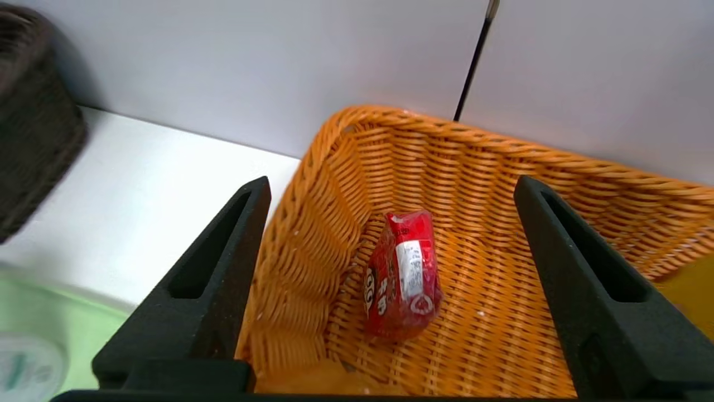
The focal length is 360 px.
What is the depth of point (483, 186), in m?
0.253
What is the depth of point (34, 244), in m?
0.296
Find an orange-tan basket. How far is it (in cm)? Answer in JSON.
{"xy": [397, 161], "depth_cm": 26.1}
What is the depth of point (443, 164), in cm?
25.2
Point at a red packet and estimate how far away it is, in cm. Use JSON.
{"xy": [403, 289], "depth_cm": 16.6}
